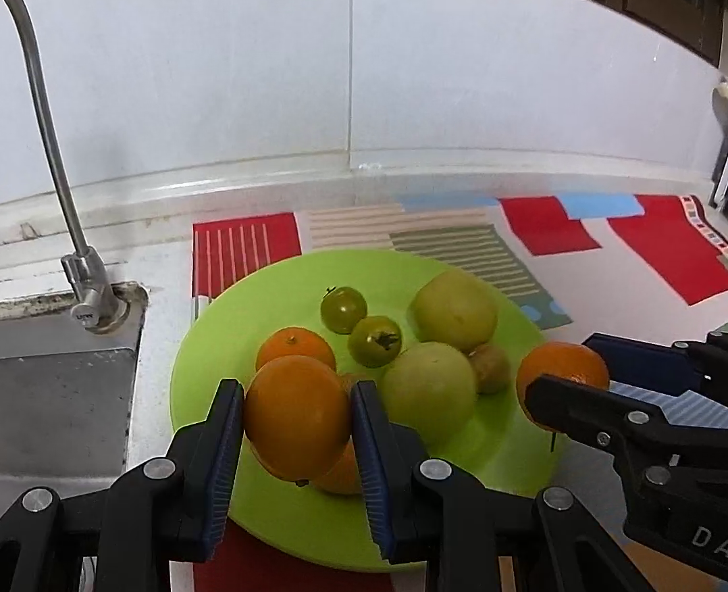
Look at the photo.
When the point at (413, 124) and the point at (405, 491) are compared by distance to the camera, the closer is the point at (405, 491).
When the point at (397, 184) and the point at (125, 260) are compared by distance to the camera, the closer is the point at (125, 260).
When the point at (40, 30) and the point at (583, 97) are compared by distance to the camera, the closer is the point at (40, 30).
